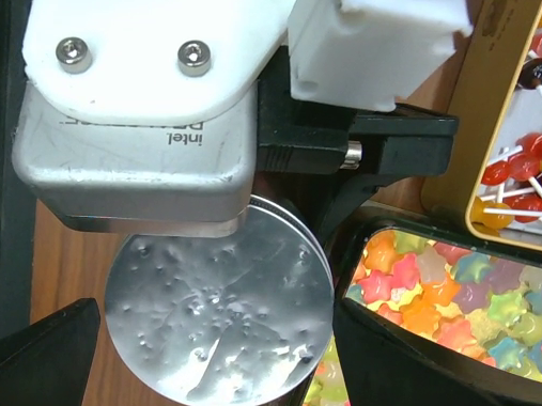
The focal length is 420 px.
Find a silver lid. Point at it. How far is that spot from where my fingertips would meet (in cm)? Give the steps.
Where the fingertips would meet: at (212, 307), depth: about 14.9 cm
Silver lid: at (220, 322), depth: about 15.4 cm
Ahead = object depth - fingertip depth = 15.4 - 14.9 = 0.5 cm
Right of the fingertips: about 0.3 cm
Down from the fingertips: about 0.6 cm
Total distance = sqrt(ahead^2 + right^2 + down^2) = sqrt(0.5^2 + 0.3^2 + 0.6^2) = 0.8 cm
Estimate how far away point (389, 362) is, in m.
0.097
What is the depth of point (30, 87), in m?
0.073
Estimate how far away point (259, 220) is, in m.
0.144
